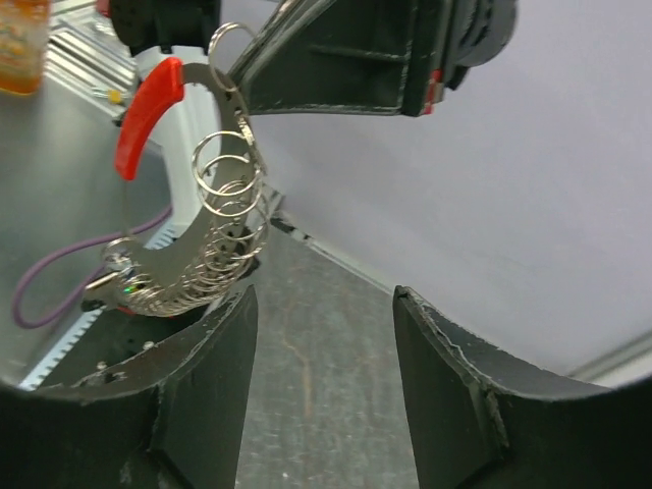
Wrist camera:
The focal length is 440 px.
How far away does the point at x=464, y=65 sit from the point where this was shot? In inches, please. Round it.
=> 10 in
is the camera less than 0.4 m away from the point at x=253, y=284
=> no
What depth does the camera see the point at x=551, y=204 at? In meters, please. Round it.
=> 0.71 m
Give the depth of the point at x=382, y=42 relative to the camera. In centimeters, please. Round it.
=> 19 cm
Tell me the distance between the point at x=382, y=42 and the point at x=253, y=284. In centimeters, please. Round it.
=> 51 cm
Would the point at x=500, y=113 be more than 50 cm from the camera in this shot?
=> yes
